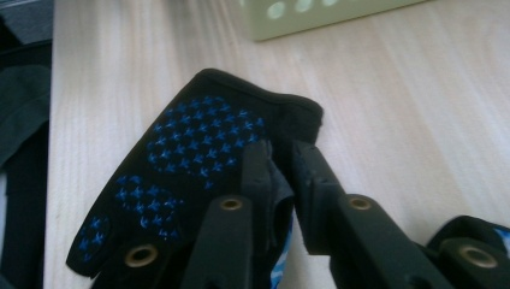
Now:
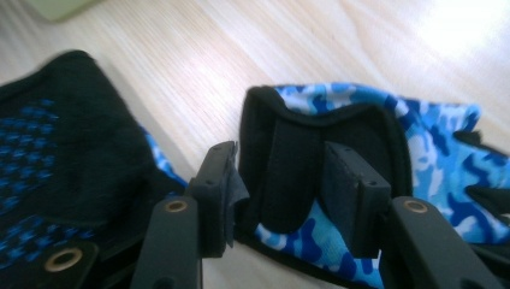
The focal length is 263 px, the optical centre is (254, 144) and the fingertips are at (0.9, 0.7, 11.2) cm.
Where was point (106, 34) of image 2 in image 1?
[297, 69]
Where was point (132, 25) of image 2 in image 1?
[325, 70]
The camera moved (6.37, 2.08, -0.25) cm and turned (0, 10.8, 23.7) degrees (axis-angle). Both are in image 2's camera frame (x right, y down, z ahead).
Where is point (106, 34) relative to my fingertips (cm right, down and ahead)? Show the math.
In image 1: (297, 69)
Lens distortion: small
Without the rotation = (297, 69) rotated by (0, -10.8, -23.7) degrees = (215, 68)
Disparity in x = 215 - 106 = 109 px
Pixels from centre = 215 - 254 = -39 px
Depth = (focal length * move right - pixels from centre * move ahead) / disparity = (263 * 6.37 - (-39) * (-0.25)) / 109 = (1675.31 - 9.75) / 109 = 1665.56 / 109 = 15.3 cm
Right of the camera = (x - centre x) * depth / focal length = (106 - 254) * 15.3 / 263 = -8.6 cm
Down from the camera = (y - centre y) * depth / focal length = (34 - 144) * 15.3 / 263 = -6.4 cm
From the fingertips = (right, down, depth) - fingertips = (-8.6, -6.4, 15.3) - (0.9, 0.7, 11.2) = (-9.5, -7.1, 4.1) cm
If I closed now, would that point be between the fingertips? no
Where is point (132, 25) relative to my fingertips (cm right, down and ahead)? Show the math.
In image 1: (325, 70)
Lens distortion: small
Without the rotation = (325, 70) rotated by (0, -10.8, -23.7) degrees = (241, 60)
Disparity in x = 241 - 132 = 109 px
Pixels from centre = 241 - 254 = -13 px
Depth = (focal length * move right - pixels from centre * move ahead) / disparity = (263 * 6.37 - (-13) * (-0.25)) / 109 = (1675.31 - 3.25) / 109 = 1672.06 / 109 = 15.3 cm
Right of the camera = (x - centre x) * depth / focal length = (132 - 254) * 15.3 / 263 = -7.1 cm
Down from the camera = (y - centre y) * depth / focal length = (25 - 144) * 15.3 / 263 = -6.9 cm
From the fingertips = (right, down, depth) - fingertips = (-7.1, -6.9, 15.3) - (0.9, 0.7, 11.2) = (-8.0, -7.6, 4.1) cm
If I closed now, would that point be between the fingertips? no
